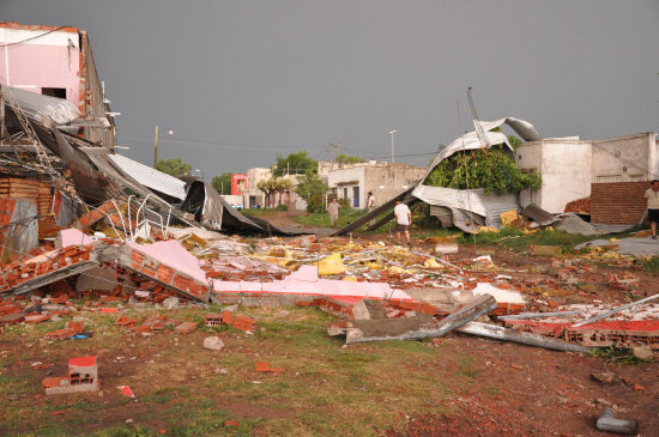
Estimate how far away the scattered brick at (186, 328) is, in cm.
486.3
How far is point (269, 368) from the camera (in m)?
3.853
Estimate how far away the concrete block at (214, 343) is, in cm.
438.7
